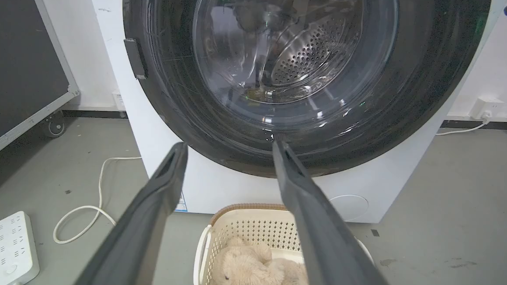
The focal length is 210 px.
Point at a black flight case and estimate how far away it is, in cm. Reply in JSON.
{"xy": [1, 70], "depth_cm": 68.7}
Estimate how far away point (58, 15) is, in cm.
82.8
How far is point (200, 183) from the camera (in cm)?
52.4
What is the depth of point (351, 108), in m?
0.372
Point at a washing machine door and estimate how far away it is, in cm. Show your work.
Pixel: (417, 92)
Edge pixels: (140, 80), (460, 80)
Span in pixels = 460 − 140 = 320 px
Actual span ≈ 47.9 cm
Depth = focal length × actual span ÷ span in pixels = 210 × 47.9 ÷ 320 = 31.4 cm
